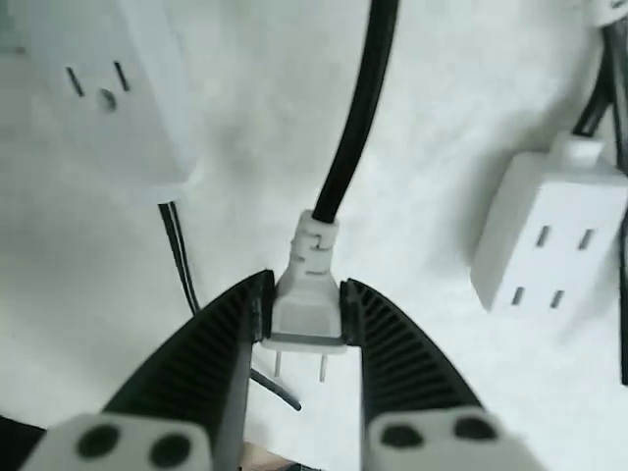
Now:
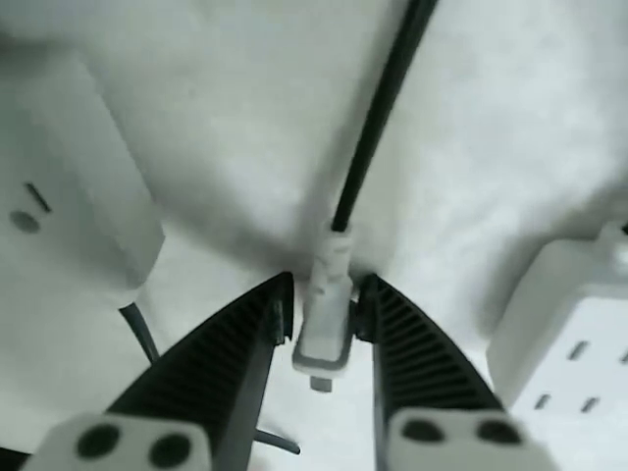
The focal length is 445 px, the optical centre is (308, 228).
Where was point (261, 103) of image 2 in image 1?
[292, 27]
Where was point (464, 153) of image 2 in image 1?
[445, 72]
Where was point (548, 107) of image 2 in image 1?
[505, 31]
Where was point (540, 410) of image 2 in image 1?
[516, 306]
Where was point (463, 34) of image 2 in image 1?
out of view
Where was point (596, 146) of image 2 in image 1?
[543, 65]
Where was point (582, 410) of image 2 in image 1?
[552, 305]
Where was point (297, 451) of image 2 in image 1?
[298, 408]
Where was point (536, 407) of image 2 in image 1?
[512, 303]
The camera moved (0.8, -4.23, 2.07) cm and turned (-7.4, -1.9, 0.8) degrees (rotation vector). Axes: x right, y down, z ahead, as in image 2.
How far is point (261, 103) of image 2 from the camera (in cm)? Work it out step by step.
Match in image 1: (292, 27)
Lens distortion: small
Corrected for the turn = (292, 27) rotated by (7.4, 1.9, -0.8) degrees = (303, -47)
Shift in y = -47 - 103 = -150 px
Pixels from centre = -47 - 228 = -275 px
Depth = (focal length * move down - pixels from centre * move ahead) / shift = (445 * (-4.23) - (-275) * 2.07) / (-150) = (-1882.35 - (-569.25)) / (-150) = -1313.1 / (-150) = 8.8 cm
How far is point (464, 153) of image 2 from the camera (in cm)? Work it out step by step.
Match in image 1: (445, 72)
Lens distortion: small
Corrected for the turn = (445, 72) rotated by (7.4, 1.9, -0.8) degrees = (467, 0)
Shift in y = 0 - 153 = -153 px
Pixels from centre = 0 - 228 = -228 px
Depth = (focal length * move down - pixels from centre * move ahead) / shift = (445 * (-4.23) - (-228) * 2.07) / (-153) = (-1882.35 - (-471.96)) / (-153) = -1410.39 / (-153) = 9.2 cm
